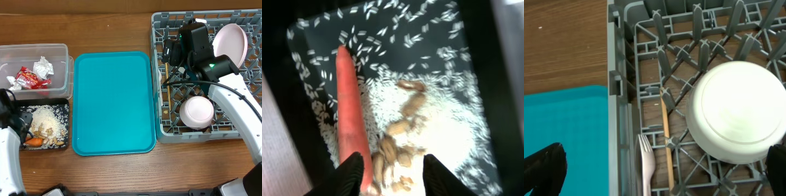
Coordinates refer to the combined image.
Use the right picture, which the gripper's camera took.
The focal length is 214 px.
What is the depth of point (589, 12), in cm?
40.7
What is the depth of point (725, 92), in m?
0.222
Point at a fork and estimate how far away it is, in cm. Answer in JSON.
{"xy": [646, 163], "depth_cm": 26.2}
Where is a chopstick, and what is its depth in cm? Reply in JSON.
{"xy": [667, 144], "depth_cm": 27.5}
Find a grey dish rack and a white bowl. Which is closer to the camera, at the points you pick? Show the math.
Grey dish rack: at (617, 38), depth ≈ 26.9 cm
White bowl: at (741, 114), depth ≈ 21.3 cm
Compare the depths: 21.3 < 26.9
Answer: white bowl
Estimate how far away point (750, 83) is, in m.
0.221
